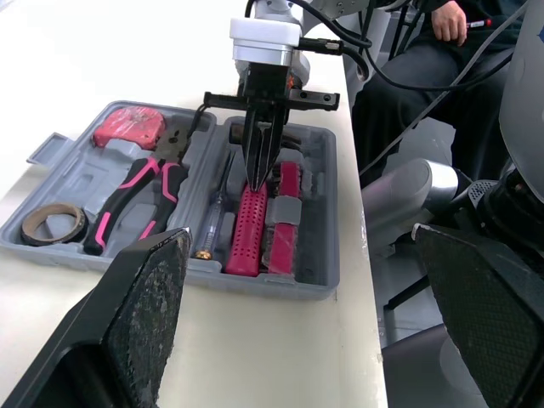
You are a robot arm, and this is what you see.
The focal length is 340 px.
- Can you tell if the point at 452,315 is closer to the camera than the tool case near 254,279? Return a boolean.
- true
- Can you tell if the point at 157,386 is closer to the camera than the point at 509,192? Return a boolean.
- true
- Can you tell if the point at 99,151 is closer to the camera than the point at 144,297? Return a boolean.
- false
- Please compute the straight-line distance between the tool case near 254,279 and the point at 144,121. [cm]
- approx. 20.4 cm
- Estimate the distance between the camera and the point at 144,121. [cm]
- approx. 33.1 cm
